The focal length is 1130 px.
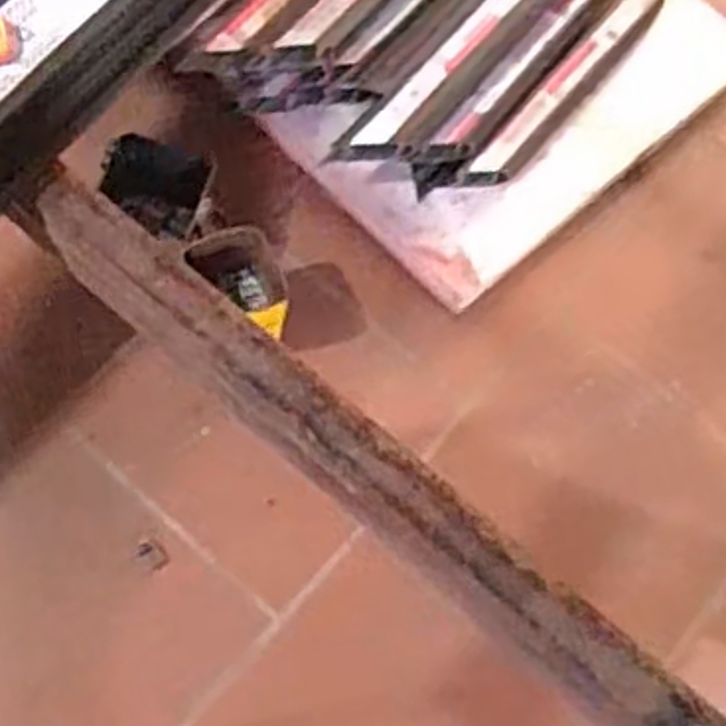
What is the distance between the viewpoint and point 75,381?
4.775 ft

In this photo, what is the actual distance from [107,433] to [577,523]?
2.099 ft

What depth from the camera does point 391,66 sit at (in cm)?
158.3

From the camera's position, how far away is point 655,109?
5.730 ft

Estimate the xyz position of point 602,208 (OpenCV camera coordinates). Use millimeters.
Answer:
(344, -224, 1709)

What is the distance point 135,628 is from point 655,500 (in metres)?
0.708

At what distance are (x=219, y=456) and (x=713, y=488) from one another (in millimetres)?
652

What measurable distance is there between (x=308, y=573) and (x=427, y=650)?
17.5 centimetres

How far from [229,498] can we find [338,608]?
198 millimetres

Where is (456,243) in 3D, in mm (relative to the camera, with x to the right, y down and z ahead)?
(127, -166, 1615)

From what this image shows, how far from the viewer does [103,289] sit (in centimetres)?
66.1

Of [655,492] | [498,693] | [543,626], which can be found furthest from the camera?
[655,492]

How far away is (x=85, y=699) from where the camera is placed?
1.330 m

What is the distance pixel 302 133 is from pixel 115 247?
1000 millimetres

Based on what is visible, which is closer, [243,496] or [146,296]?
[146,296]

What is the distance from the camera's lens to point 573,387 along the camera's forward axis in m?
1.602

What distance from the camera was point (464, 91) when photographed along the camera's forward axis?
5.145 feet

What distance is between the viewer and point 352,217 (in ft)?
5.358

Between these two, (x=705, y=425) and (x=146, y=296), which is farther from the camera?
(x=705, y=425)

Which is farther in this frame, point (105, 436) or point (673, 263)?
point (673, 263)

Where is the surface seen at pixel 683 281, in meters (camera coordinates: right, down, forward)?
(0.451, -0.115, 1.683)

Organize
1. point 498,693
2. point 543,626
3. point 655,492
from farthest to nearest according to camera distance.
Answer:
1. point 655,492
2. point 498,693
3. point 543,626

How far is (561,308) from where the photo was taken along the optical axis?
5.423ft
